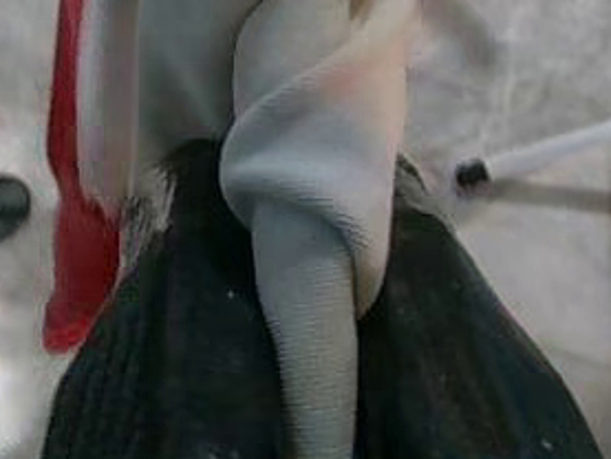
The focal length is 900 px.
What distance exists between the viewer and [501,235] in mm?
988

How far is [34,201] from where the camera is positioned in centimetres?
88.2

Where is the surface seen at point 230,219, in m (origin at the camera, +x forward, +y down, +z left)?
(0.069, -0.001, 0.006)

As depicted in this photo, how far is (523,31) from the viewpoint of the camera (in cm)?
107.9

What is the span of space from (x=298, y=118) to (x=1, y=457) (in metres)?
0.815

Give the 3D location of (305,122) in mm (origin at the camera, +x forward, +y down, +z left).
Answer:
(66, -8, 0)

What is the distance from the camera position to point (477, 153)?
1.014 metres

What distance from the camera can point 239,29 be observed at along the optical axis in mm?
76

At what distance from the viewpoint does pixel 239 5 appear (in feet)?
0.247

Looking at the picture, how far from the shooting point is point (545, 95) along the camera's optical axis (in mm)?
1056

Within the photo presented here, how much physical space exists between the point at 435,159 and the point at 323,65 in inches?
37.07

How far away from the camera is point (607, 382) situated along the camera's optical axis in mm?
967

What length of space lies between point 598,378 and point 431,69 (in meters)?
0.371

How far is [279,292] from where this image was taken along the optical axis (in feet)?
0.208

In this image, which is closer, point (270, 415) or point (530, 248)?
point (270, 415)

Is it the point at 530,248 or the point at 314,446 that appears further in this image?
the point at 530,248

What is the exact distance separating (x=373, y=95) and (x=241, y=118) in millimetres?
10

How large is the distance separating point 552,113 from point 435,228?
3.353 ft

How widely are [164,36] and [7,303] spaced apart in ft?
2.674

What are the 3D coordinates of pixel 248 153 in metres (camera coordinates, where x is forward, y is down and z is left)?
(0.066, -0.006, 0.004)

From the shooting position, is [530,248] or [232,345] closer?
[232,345]
